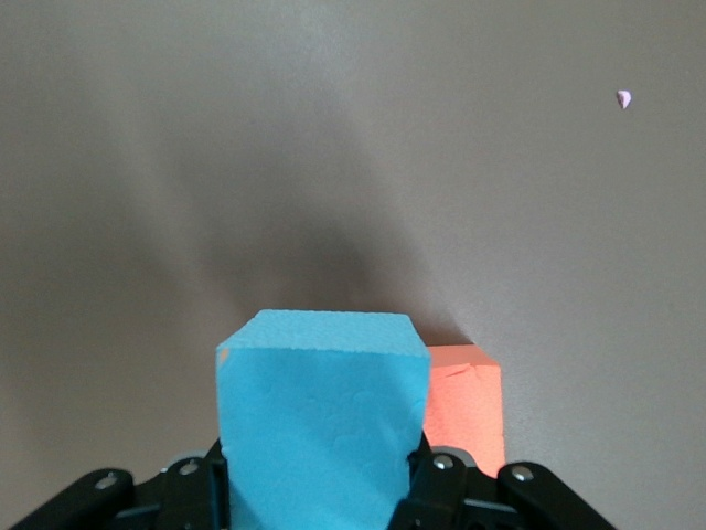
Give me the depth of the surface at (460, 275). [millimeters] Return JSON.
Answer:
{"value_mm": 259}
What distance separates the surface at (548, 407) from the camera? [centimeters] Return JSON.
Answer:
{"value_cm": 25.1}
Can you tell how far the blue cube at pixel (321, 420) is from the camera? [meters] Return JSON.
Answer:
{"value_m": 0.112}
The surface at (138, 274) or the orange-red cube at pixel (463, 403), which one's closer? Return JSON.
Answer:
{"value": "orange-red cube at pixel (463, 403)"}
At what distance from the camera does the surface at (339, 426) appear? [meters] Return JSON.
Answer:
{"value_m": 0.112}
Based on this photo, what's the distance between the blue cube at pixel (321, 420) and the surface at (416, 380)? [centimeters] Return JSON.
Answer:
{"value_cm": 2.7}
